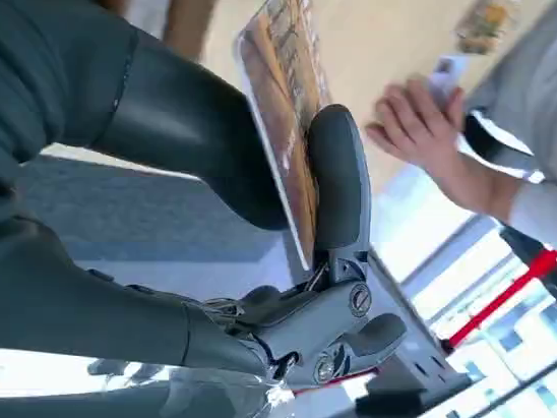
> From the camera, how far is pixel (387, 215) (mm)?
approximately 2503 mm
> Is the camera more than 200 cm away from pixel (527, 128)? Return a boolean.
false
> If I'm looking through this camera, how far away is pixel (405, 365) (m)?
approximately 1.170 m
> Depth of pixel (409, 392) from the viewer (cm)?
approximately 114.3 cm
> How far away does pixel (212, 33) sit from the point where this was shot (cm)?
approximately 37.6 cm
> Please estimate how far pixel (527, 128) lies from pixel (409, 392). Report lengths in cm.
approximately 74.0 cm
